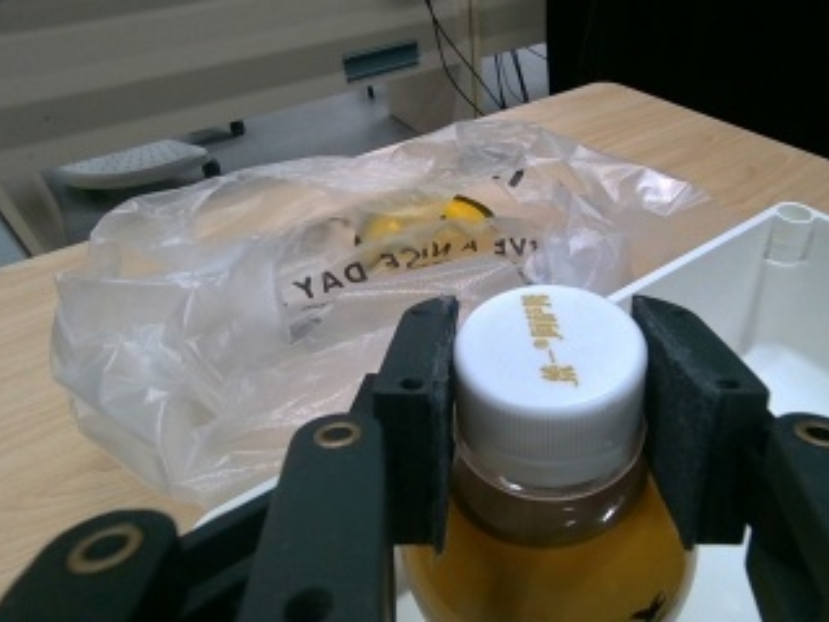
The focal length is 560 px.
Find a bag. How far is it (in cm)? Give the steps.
Location: (239, 296)
Opposite edges: (75, 406), (564, 140)
Apparent size = sqrt((564 - 75)^2 + (406 - 140)^2) = 557 px
True size ≈ 27.6 cm
Depth = focal length * true size / apparent size = 560 * 27.6 / 557 = 27.7 cm
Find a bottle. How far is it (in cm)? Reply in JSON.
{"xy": [563, 550], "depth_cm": 7.9}
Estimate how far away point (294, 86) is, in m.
1.383
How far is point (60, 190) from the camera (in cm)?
172.1
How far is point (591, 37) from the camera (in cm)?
136.9
